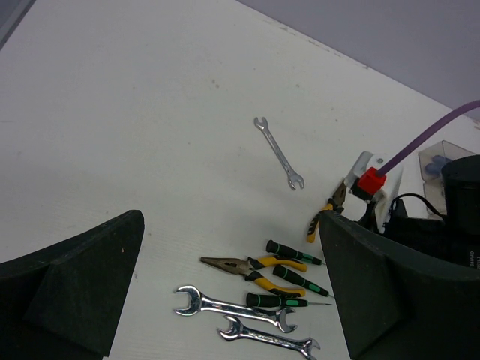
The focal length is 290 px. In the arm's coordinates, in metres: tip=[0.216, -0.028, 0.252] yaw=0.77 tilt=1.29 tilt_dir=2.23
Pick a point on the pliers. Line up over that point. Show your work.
Pliers: pixel (237, 266)
Going straight down, the gripper lands at: (165, 267)
Gap right in the image ≈ 0.098 m
Gap up in the image ≈ 0.004 m
Image right, in the arm's axes = (cos(yaw), sin(yaw)) = (cos(0.77), sin(0.77)) = (0.718, 0.696)
Image up, in the arm's axes = (-sin(yaw), cos(yaw)) = (-0.696, 0.718)
Move = gap right × image right + gap up × image up = 0.098 × (0.718, 0.696) + 0.004 × (-0.696, 0.718) = (0.068, 0.071) m
Target = tip + move = (0.216, -0.028) + (0.068, 0.071) = (0.284, 0.043) m
Distance to move = √(0.068² + 0.071²) = 0.098 m
Lined up before moving (within 0.02 m)? 0.098 ≥ 0.02, so no
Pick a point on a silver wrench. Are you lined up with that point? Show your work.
Silver wrench: pixel (237, 331)
Going straight down, the gripper lands at: (165, 267)
Gap right in the image ≈ 0.100 m
Gap up in the image ≈ -0.080 m
Image right, in the arm's axes = (cos(yaw), sin(yaw)) = (cos(0.77), sin(0.77)) = (0.718, 0.696)
Image up, in the arm's axes = (-sin(yaw), cos(yaw)) = (-0.696, 0.718)
Move = gap right × image right + gap up × image up = 0.100 × (0.718, 0.696) + (-0.080) × (-0.696, 0.718) = (0.127, 0.012) m
Target = tip + move = (0.216, -0.028) + (0.127, 0.012) = (0.343, -0.016) m
Distance to move = √(0.127² + 0.012²) = 0.128 m
Lined up (within 0.02 m)? 0.128 ≥ 0.02, so no
